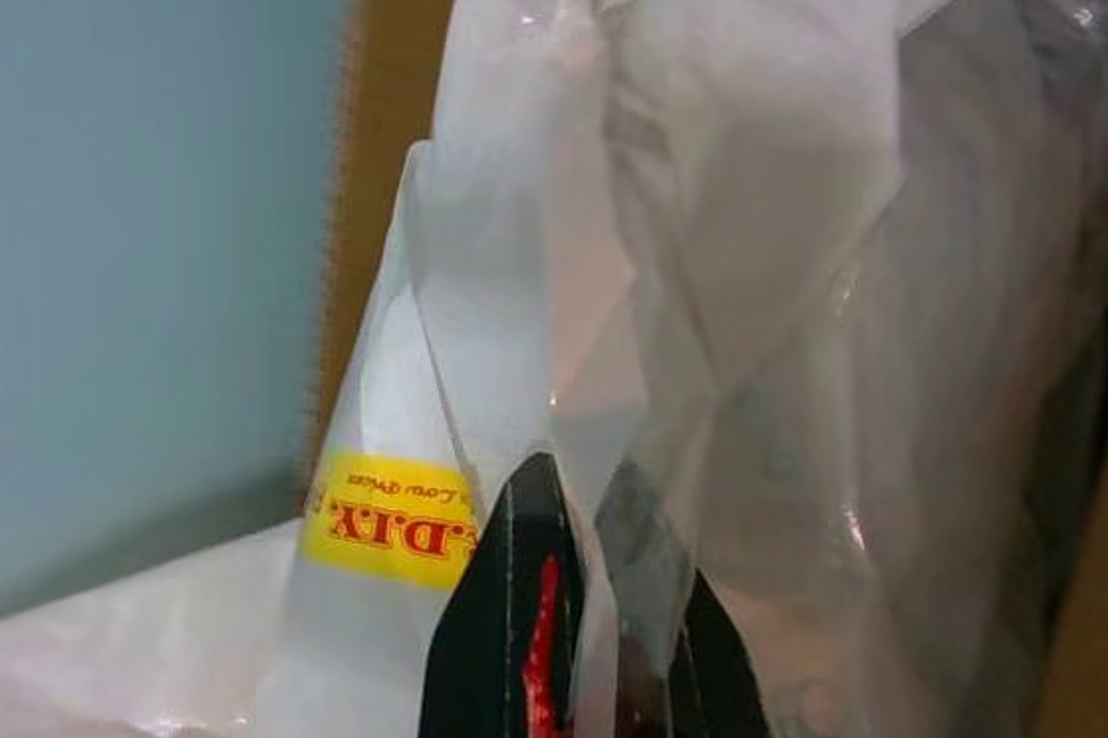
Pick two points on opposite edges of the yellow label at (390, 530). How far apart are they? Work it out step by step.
Real size ≈ 1.7 cm
Endpoints: (380, 575), (406, 461)
Size in the image = sqrt((406 - 380)^2 + (575 - 461)^2) = 117 px
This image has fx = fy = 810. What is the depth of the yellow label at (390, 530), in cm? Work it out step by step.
Distance from the camera = focal length * real size / size in the image = 810 * 1.7 / 117 = 11.8 cm
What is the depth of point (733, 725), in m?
0.069
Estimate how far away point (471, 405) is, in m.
0.113
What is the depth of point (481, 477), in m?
0.112
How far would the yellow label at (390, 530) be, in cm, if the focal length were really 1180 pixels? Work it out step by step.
Distance from the camera = focal length * real size / size in the image = 1180 * 1.7 / 117 = 17.1 cm
